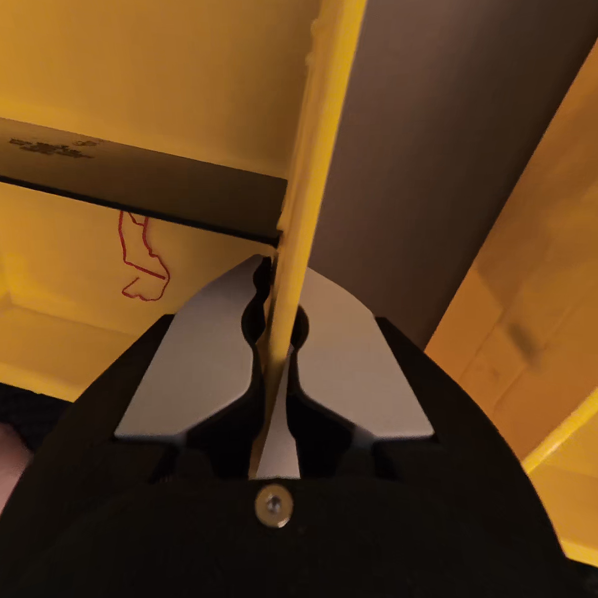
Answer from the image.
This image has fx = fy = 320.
Figure out whether the point at (559, 419) or the point at (18, 221) is nearer the camera. Reply in plain English.
The point at (559, 419) is closer to the camera.

Find the distance between the point at (174, 283) and the camera. Reply in plain English.
It's about 19.6 cm away.

Distance between the point at (467, 360) and the point at (588, 5) please
Reply in plain English.
About 13.8 cm.

Distance from the point at (404, 426) to the point at (512, 98)? Reply in plain English.
About 14.2 cm apart.

depth from camera for the point at (467, 360)
Reply in plain English.
Close to 14.7 cm.

depth of the point at (512, 98)
Reply in plain English.
Estimated at 13.4 cm.

For the point at (404, 426) and the point at (588, 5), whose distance to the camera is larger? Reply in plain English.
The point at (588, 5), I'd say.

